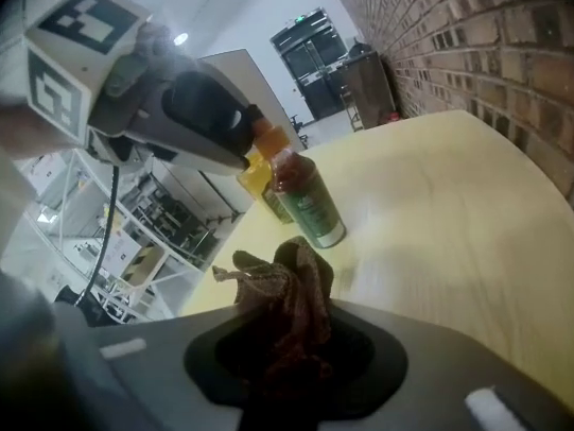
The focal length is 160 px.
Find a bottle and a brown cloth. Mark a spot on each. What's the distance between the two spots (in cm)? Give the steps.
Bottle: at (297, 184), depth ≈ 15.1 cm
Brown cloth: at (293, 285), depth ≈ 9.4 cm
Gap across the image ≈ 7.4 cm
Depth gap = 15.1 − 9.4 = 5.7 cm
Straight-line distance = √(gap across the image² + depth gap²) = √(7.4² + 5.7²) = 9.3 cm
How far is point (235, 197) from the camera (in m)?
2.271
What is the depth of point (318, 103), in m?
4.450
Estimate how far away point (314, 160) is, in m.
0.451
